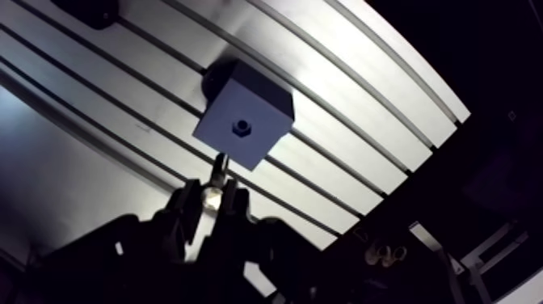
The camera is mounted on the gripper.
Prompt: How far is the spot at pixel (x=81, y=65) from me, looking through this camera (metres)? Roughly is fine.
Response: 0.33 metres

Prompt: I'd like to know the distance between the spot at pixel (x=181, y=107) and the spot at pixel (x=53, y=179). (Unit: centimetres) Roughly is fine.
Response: 27 centimetres

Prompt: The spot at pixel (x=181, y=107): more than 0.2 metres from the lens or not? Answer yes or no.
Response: yes

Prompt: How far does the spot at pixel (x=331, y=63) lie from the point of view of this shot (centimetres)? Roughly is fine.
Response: 33 centimetres

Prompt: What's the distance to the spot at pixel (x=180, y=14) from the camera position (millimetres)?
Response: 305 millimetres

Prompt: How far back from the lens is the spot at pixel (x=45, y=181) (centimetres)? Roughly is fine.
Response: 43 centimetres

